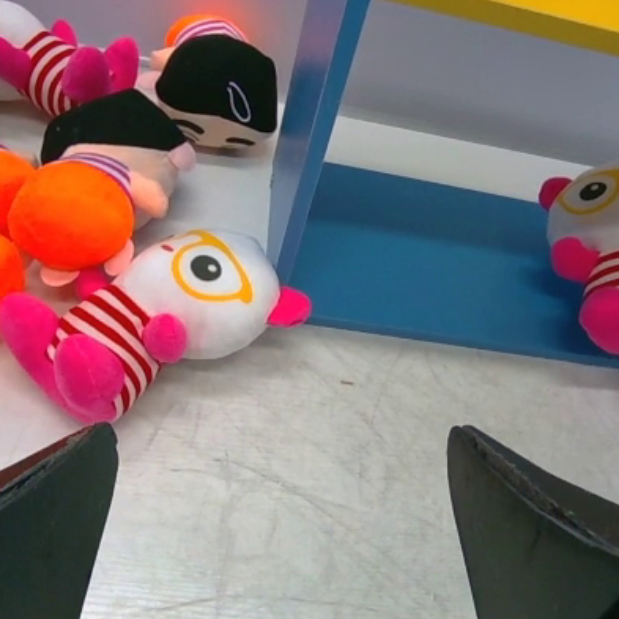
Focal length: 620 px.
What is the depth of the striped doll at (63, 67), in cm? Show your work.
True size ≈ 11.9 cm
Endpoints: (4, 80), (137, 51)
Apparent size = √((137 - 4)² + (80 - 51)²) = 136 px
Distance from the camera = focal length × true size / apparent size = 620 × 11.9 / 136 = 54.2 cm
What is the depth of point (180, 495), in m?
0.412
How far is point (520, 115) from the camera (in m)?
0.720
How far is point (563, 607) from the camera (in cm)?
8.5
